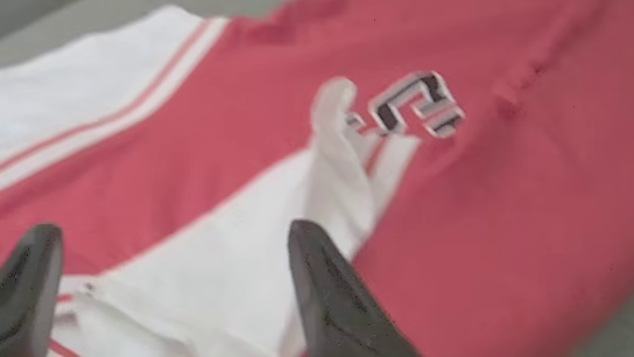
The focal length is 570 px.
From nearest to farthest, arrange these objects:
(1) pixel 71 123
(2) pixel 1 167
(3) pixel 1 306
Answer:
(3) pixel 1 306 < (2) pixel 1 167 < (1) pixel 71 123

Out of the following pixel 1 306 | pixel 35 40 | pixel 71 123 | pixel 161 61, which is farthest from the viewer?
pixel 35 40

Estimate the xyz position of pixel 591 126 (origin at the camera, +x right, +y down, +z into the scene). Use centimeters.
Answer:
(10.6, -2.0, 25.6)

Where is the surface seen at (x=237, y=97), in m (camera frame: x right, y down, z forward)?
(-0.036, -0.037, 0.261)

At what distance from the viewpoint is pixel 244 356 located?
16.1 cm

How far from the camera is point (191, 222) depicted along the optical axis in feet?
0.67

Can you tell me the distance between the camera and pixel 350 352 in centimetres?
8.0

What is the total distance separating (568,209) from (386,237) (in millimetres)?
65

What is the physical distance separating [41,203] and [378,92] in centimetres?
15.7

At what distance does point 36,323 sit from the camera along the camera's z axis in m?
0.08

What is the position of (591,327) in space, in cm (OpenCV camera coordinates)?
(8.0, 4.5, 19.2)

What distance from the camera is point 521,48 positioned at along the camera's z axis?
11.88 inches

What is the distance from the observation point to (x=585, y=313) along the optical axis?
18.8 centimetres

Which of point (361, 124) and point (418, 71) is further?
point (418, 71)

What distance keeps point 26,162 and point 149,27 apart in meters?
0.12

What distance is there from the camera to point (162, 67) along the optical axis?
0.915 feet

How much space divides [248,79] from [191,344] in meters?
0.14

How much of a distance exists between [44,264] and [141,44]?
0.24 m

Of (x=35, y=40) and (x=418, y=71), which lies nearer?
(x=418, y=71)

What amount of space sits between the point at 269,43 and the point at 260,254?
150mm

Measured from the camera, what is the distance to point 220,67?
0.28 metres

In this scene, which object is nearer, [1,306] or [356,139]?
[1,306]

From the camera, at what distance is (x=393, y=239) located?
0.654ft
